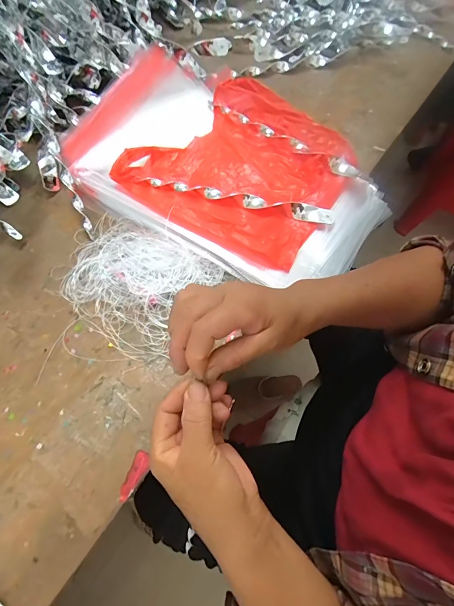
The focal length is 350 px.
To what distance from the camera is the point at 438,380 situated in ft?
0.924

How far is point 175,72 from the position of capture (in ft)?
1.823

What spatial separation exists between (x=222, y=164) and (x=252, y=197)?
0.255 ft

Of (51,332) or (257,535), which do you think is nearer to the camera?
(257,535)

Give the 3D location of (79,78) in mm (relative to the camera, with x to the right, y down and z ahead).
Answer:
(-249, -378, 589)

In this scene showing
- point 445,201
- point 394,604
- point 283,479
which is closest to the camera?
point 394,604

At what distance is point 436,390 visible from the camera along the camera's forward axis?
276mm

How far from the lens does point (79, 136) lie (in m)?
0.523

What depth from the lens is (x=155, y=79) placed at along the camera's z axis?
0.541 metres

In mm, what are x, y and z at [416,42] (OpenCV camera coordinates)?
(360, -495, 663)

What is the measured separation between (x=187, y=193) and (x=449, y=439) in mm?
414

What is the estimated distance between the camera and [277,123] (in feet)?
1.817

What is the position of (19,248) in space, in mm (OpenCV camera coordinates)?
(-281, -74, 474)

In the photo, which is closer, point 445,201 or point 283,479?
point 283,479

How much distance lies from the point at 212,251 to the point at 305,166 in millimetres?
187

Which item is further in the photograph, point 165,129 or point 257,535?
point 165,129

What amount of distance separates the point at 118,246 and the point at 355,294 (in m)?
0.300

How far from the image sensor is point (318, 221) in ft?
1.552

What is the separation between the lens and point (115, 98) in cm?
52.0

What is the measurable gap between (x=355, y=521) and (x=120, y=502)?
220mm

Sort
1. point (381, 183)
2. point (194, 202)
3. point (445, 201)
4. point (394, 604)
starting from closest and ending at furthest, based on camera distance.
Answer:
point (394, 604)
point (194, 202)
point (445, 201)
point (381, 183)

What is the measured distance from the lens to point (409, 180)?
5.081ft

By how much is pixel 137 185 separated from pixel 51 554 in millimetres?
440
